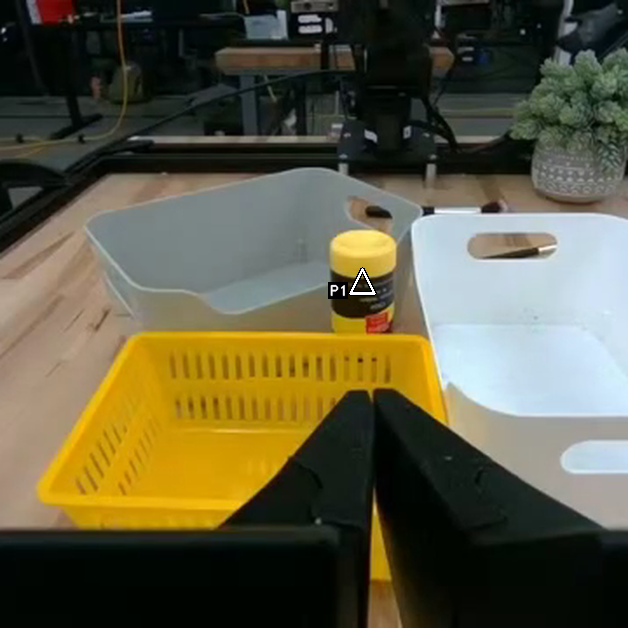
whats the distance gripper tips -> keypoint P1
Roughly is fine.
approximately 178 millimetres
